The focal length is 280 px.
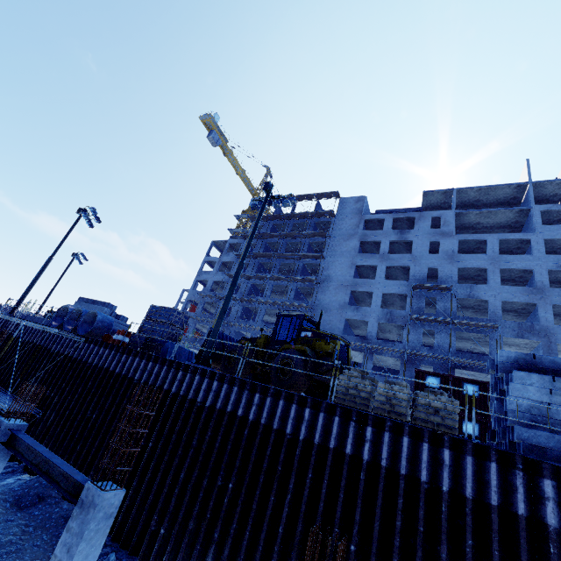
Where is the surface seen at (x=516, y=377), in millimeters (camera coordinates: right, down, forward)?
(6876, 2819, 8164)

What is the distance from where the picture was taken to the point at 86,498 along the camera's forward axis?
605 cm

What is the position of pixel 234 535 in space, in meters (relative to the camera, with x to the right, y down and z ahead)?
(-1.39, 7.72, 8.50)

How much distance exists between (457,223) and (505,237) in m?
6.79

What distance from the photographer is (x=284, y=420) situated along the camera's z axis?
964 cm

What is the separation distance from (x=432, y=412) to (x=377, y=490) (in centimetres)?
294

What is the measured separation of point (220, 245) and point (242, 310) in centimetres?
1765

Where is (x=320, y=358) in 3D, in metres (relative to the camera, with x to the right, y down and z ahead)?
(1.76, 3.47, 12.39)

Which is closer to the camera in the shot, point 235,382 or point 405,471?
point 405,471

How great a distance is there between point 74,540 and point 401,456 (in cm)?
783

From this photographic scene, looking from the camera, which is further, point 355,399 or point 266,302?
point 266,302

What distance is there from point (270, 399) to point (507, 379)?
7579 mm

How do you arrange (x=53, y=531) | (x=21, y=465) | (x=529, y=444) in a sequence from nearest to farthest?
1. (x=529, y=444)
2. (x=53, y=531)
3. (x=21, y=465)

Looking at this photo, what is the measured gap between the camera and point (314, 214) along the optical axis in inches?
1786

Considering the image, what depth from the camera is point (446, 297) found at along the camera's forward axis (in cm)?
3206

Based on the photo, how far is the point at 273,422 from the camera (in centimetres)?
962

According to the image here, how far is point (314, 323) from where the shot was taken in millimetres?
15609

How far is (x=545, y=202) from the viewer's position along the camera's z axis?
36.4 meters

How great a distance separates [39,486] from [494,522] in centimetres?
1615

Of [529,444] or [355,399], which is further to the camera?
[355,399]

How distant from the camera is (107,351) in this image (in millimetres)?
14852

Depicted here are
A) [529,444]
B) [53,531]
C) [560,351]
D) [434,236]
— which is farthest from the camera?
[434,236]

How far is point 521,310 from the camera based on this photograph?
103 ft
